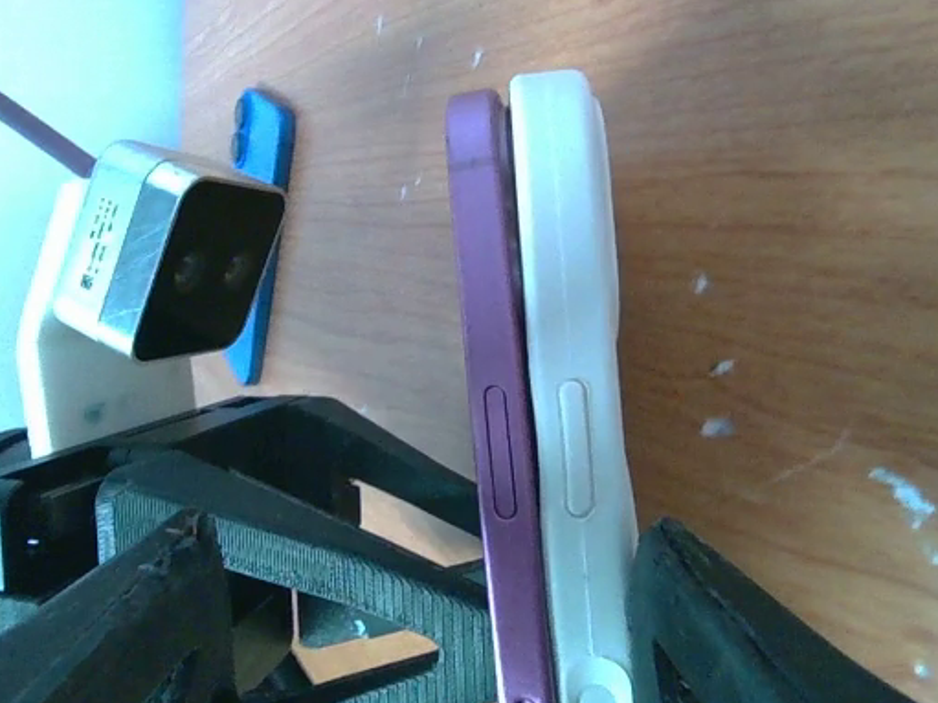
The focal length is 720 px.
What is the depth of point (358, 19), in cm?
26.9
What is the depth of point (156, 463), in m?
0.138
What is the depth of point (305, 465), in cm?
19.0
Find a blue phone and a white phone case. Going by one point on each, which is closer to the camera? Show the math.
Blue phone: pixel (263, 136), depth ~ 34.6 cm
White phone case: pixel (557, 122), depth ~ 10.0 cm
Comparison: 10.0 < 34.6
Closer: white phone case
